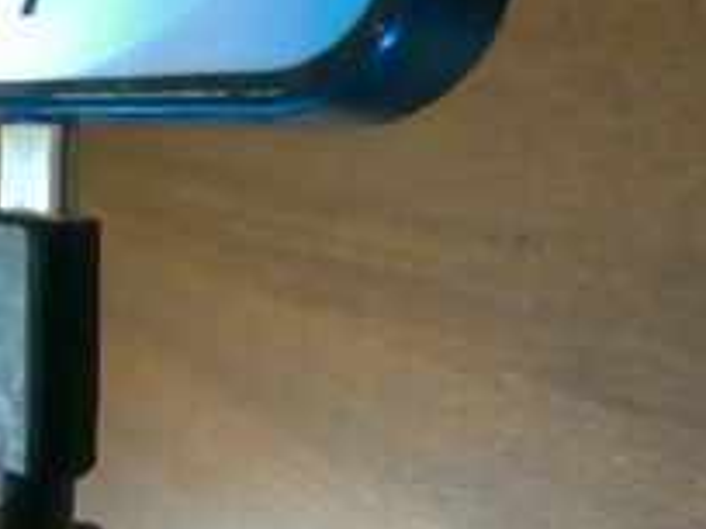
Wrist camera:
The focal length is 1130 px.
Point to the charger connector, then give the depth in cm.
<36, 347>, 8.2 centimetres
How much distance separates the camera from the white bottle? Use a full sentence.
No white bottle in view, so I can't say.
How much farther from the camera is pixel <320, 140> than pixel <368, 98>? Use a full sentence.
The camera's distance to pixel <320, 140> is greater than its distance to pixel <368, 98> by 37.9 centimetres.
